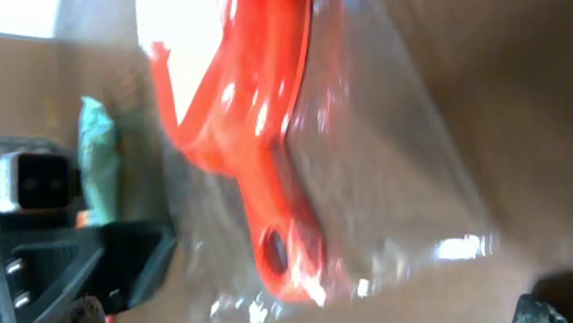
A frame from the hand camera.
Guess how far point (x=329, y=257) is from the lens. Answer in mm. around 151mm
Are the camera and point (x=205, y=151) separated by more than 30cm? no
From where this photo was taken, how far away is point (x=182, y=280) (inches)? around 11.5in
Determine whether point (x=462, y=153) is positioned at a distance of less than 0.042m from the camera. no
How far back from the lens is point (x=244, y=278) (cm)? around 21.0cm
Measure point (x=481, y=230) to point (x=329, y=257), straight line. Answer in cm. around 6.3cm
